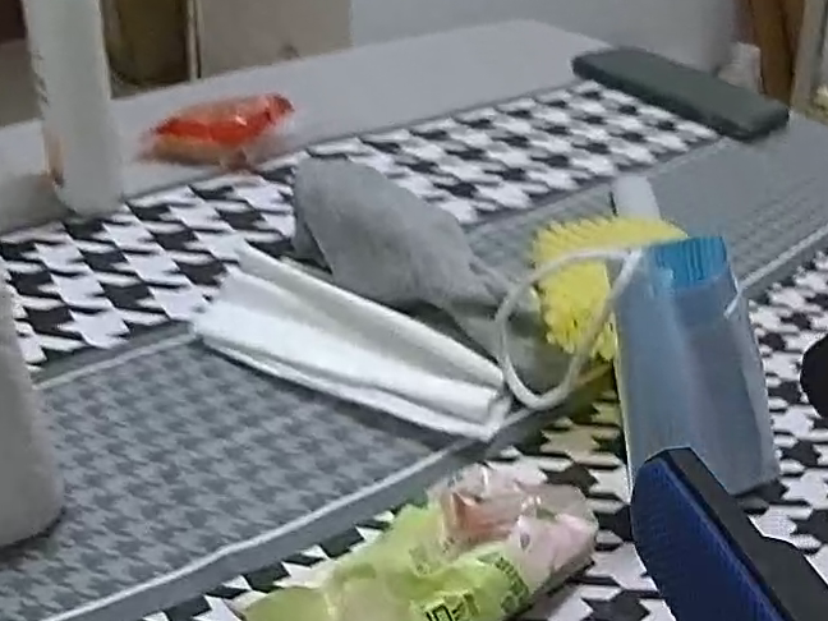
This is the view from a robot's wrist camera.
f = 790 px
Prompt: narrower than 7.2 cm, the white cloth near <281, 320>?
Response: Yes.

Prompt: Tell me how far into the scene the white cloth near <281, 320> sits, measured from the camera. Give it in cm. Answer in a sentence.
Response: The z-distance from the camera to the white cloth near <281, 320> is 30 cm.

